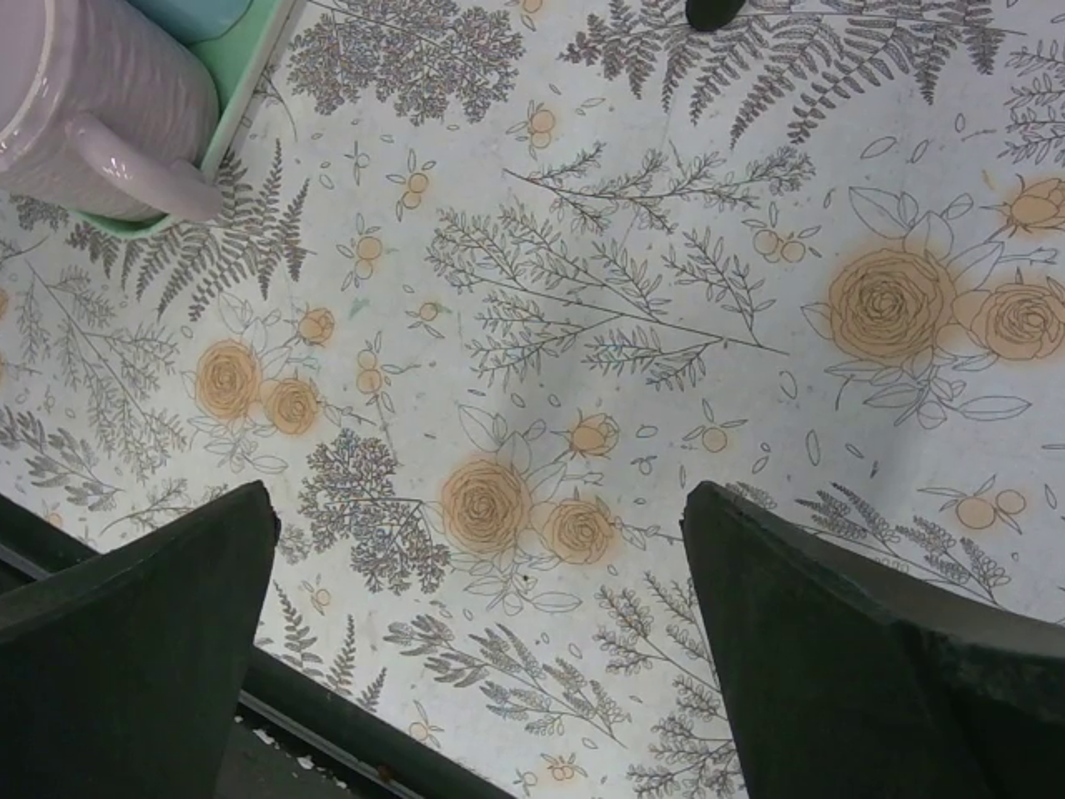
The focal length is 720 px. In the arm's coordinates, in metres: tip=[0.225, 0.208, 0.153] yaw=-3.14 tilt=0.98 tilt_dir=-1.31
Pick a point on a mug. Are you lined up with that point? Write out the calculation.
Mug: pixel (70, 104)
Spot straight below the gripper: (615, 471)
Gap right in the image ≈ -0.192 m
Gap up in the image ≈ 0.144 m
Image right, in the arm's axes = (cos(yaw), sin(yaw)) = (cos(-3.14), sin(-3.14)) = (-1.000, -0.002)
Image up, in the arm's axes = (-sin(yaw), cos(yaw)) = (0.002, -1.000)
Move = gap right * image right + gap up * image up = -0.192 * (-1.000, -0.002) + 0.144 * (0.002, -1.000) = (0.192, -0.144) m
New position = tip + move = (0.225, 0.208) + (0.192, -0.144) = (0.417, 0.064) m
Length of the move = sqrt(0.192^2 + (-0.144)^2) = 0.240 m
Lined up (within 0.02 m)? 0.240 >= 0.02, so no
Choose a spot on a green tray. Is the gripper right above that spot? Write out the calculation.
Green tray: pixel (237, 54)
Spot straight below the gripper: (615, 471)
Gap right in the image ≈ -0.183 m
Gap up in the image ≈ 0.205 m
Image right, in the arm's axes = (cos(yaw), sin(yaw)) = (cos(-3.14), sin(-3.14)) = (-1.000, -0.002)
Image up, in the arm's axes = (-sin(yaw), cos(yaw)) = (0.002, -1.000)
Move = gap right * image right + gap up * image up = -0.183 * (-1.000, -0.002) + 0.205 * (0.002, -1.000) = (0.183, -0.205) m
New position = tip + move = (0.225, 0.208) + (0.183, -0.205) = (0.408, 0.003) m
Length of the move = sqrt(0.183^2 + (-0.205)^2) = 0.275 m
Lined up (within 0.02 m)? 0.275 >= 0.02, so no
